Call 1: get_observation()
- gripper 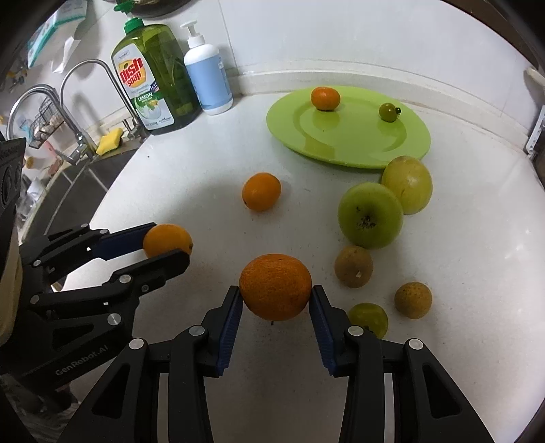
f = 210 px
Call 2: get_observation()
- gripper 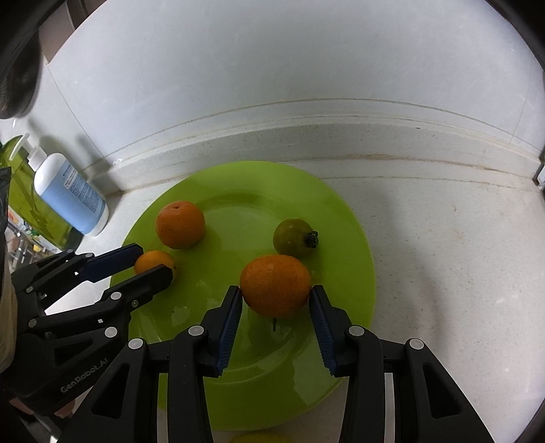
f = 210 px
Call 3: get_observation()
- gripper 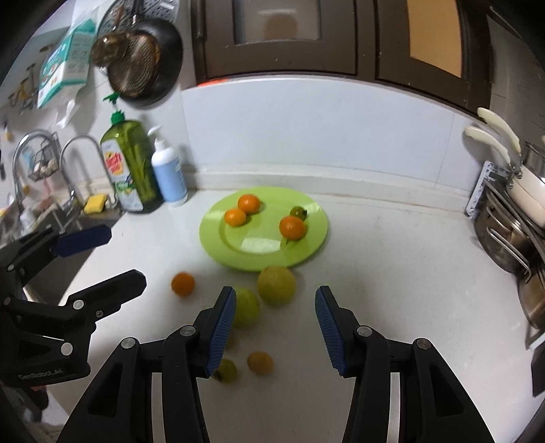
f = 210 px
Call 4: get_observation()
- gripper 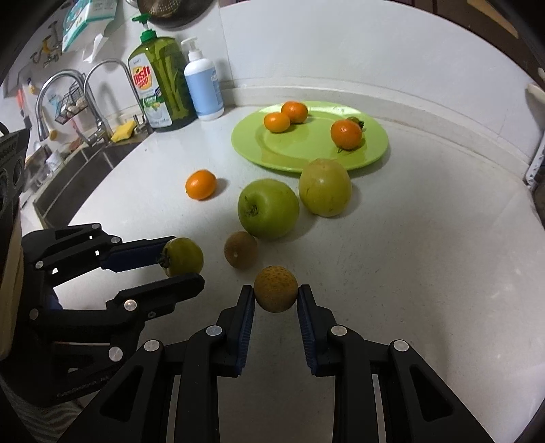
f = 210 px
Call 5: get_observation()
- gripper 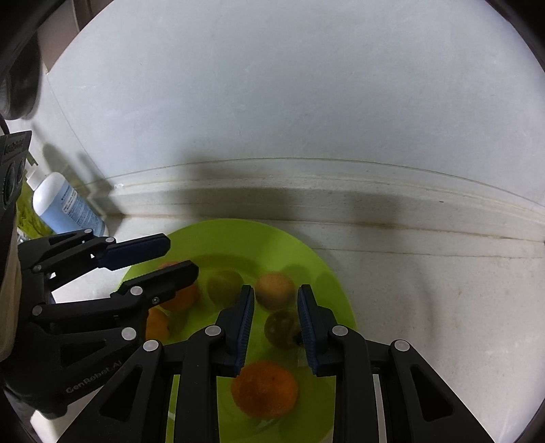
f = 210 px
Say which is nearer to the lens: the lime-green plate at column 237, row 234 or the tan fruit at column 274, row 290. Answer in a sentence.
Of the tan fruit at column 274, row 290 and the lime-green plate at column 237, row 234, the one nearer the lens is the tan fruit.
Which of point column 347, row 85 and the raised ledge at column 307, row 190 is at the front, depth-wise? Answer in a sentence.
Of the raised ledge at column 307, row 190 and point column 347, row 85, the one nearer the lens is point column 347, row 85.
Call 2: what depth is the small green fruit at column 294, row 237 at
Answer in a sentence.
The small green fruit at column 294, row 237 appears at a camera distance of 13.4 cm.
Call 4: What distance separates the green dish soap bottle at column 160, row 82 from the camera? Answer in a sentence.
The distance between the camera and the green dish soap bottle at column 160, row 82 comes out to 27.8 cm.
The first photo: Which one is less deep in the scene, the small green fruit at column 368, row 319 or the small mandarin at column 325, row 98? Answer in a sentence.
Between the small green fruit at column 368, row 319 and the small mandarin at column 325, row 98, the one closer to the camera is the small green fruit.
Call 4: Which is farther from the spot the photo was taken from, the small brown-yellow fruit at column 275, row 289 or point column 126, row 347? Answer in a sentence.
Of the two, the small brown-yellow fruit at column 275, row 289 and point column 126, row 347, the farther is the small brown-yellow fruit at column 275, row 289.
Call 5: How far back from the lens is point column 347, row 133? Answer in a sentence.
Measured from the camera, point column 347, row 133 is 13.5 cm away.
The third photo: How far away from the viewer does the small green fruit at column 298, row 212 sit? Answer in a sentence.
The camera sees the small green fruit at column 298, row 212 at a depth of 36.4 cm.
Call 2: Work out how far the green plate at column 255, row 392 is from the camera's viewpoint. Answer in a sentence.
From the lens, the green plate at column 255, row 392 is about 10.1 cm away.
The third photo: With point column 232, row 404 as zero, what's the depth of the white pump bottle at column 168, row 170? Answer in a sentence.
The distance from the camera to the white pump bottle at column 168, row 170 exceeds that to point column 232, row 404 by 21.8 cm.
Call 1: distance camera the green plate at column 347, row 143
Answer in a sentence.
The z-distance from the camera to the green plate at column 347, row 143 is 22.1 cm.
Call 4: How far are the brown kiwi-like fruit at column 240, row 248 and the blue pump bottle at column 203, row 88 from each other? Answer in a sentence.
Between the brown kiwi-like fruit at column 240, row 248 and the blue pump bottle at column 203, row 88, the distance is 34.4 cm.
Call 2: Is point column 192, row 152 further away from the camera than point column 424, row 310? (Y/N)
Y.
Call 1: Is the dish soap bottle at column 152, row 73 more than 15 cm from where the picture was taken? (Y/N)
Y.
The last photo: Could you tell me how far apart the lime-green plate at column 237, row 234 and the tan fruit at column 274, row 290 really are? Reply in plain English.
Straight-line distance, the lime-green plate at column 237, row 234 to the tan fruit at column 274, row 290: 8.4 cm.
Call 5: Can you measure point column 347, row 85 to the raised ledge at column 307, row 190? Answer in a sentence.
The straight-line distance between point column 347, row 85 and the raised ledge at column 307, row 190 is 9.3 cm.
